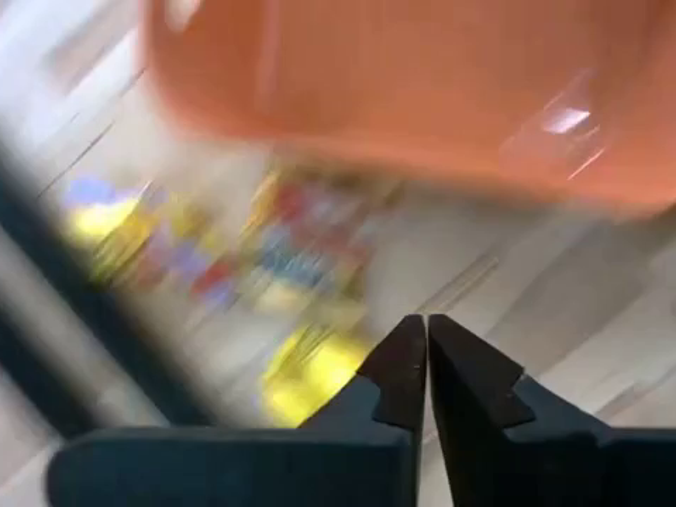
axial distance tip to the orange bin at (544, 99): 13.2 centimetres
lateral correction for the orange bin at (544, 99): right
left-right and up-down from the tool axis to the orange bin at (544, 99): 6.3 centimetres to the right, then 5.2 centimetres up
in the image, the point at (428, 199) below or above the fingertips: above
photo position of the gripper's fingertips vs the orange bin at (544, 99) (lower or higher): lower
